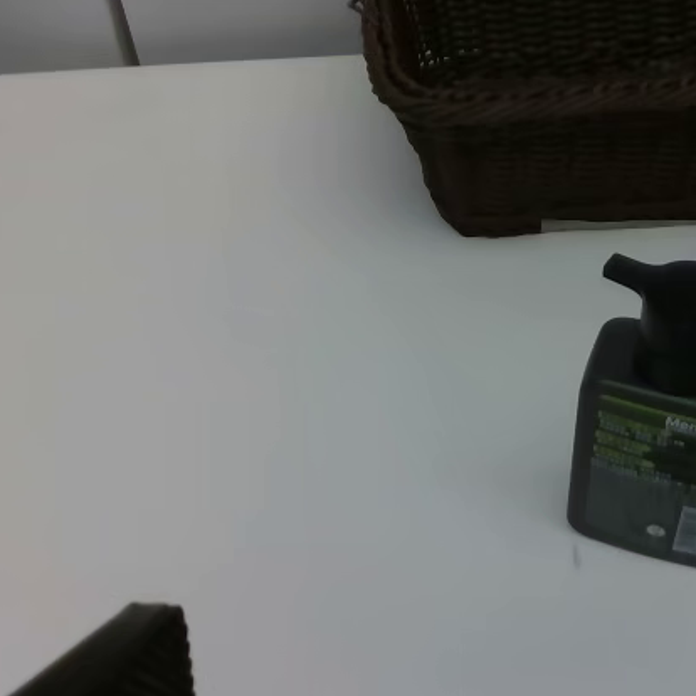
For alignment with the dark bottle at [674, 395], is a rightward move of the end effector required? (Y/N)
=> Y
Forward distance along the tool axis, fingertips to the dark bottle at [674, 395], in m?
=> Around 0.214m forward.
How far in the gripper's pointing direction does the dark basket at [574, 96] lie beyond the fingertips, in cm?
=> Estimated 36.8cm.
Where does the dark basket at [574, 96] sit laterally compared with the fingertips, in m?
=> From here, 0.034m right.
